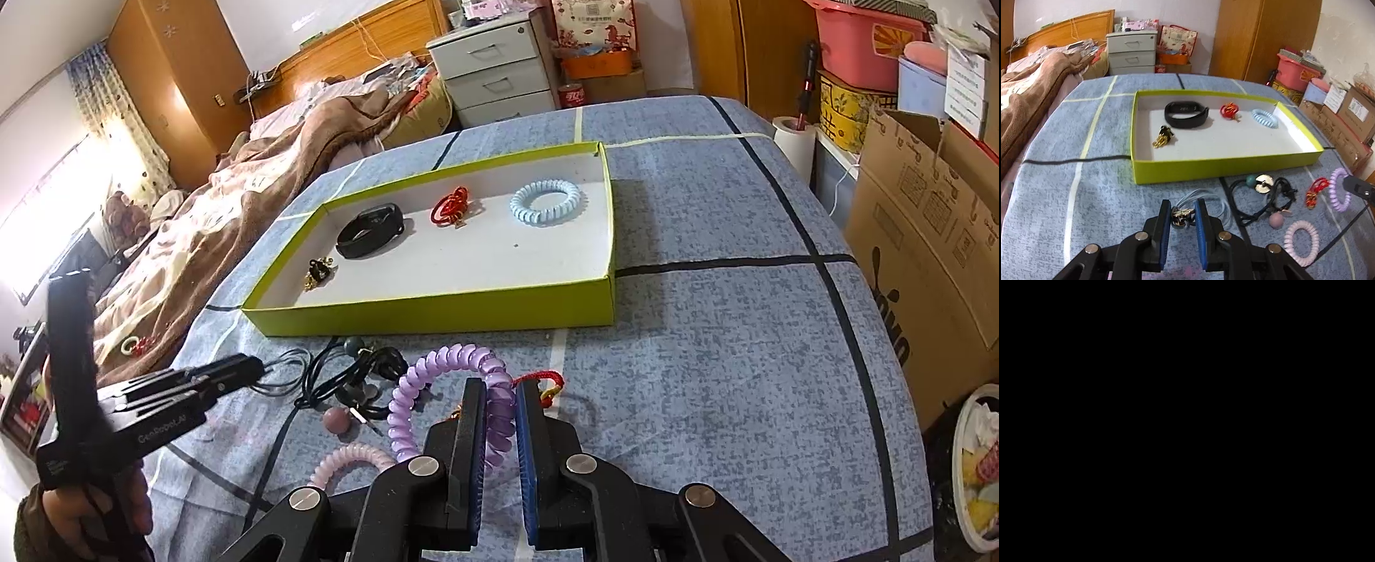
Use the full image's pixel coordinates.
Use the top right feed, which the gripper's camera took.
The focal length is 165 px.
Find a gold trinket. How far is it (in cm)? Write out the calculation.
Position in the image: (1164, 137)
Edge pixels: (1159, 147), (1169, 127)
Size in the image = sqrt((1169 - 1159)^2 + (147 - 127)^2) = 22 px
Actual size: about 2.7 cm
Depth = focal length * actual size / size in the image = 165 * 2.7 / 22 = 20.3 cm
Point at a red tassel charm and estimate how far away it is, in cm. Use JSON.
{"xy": [1315, 193], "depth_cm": 16.5}
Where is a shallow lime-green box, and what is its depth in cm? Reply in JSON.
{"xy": [1224, 166], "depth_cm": 15.9}
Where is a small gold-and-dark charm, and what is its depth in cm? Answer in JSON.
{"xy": [1182, 215], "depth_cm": 12.2}
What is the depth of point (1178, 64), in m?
1.397
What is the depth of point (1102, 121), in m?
0.220
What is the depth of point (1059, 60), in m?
0.522
